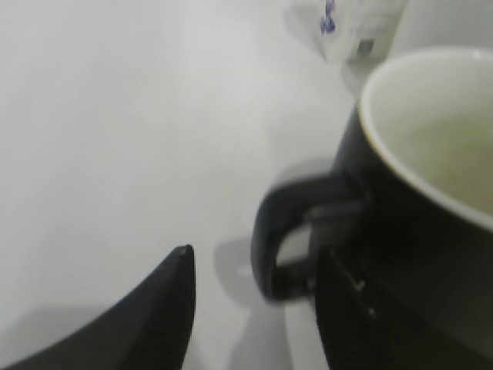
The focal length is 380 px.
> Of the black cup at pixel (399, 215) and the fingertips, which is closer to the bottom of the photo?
The fingertips are nearer the bottom of the photo than the black cup at pixel (399, 215).
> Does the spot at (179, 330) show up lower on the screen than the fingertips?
Yes.
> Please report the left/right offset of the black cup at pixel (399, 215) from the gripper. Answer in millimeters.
Something like 37 mm right.
